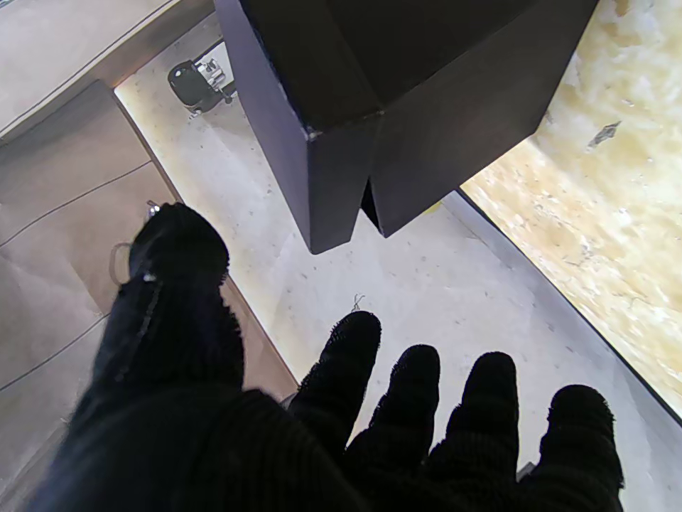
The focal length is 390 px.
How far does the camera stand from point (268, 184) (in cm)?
61.2

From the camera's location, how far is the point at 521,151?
0.338 m

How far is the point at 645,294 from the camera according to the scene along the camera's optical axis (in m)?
0.307

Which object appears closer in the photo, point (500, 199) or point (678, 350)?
point (678, 350)

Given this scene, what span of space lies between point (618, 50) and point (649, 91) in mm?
27

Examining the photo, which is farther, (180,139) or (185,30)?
(185,30)

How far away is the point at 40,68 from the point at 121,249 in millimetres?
458

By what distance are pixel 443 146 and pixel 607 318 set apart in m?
0.288

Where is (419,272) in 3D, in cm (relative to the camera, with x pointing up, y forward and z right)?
(-2.1, 51.5, 10.5)

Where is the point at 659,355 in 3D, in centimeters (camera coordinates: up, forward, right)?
(-9.1, 34.1, 29.1)

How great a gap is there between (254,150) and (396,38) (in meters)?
0.515

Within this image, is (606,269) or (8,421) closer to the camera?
(606,269)

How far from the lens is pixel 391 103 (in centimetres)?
16.1

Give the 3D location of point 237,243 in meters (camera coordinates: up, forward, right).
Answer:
(0.018, 0.560, -0.147)

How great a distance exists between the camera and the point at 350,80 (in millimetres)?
160

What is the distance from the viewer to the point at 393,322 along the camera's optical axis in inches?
19.29

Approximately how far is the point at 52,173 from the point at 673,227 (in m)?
0.839

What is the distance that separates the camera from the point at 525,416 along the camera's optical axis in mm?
430

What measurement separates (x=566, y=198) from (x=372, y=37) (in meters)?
0.237

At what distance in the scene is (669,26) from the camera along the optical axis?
0.575 feet

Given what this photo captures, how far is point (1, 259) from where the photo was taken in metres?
0.601

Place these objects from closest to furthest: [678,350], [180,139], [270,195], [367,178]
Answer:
[367,178], [678,350], [270,195], [180,139]

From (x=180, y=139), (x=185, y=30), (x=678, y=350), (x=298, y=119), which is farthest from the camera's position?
(x=185, y=30)
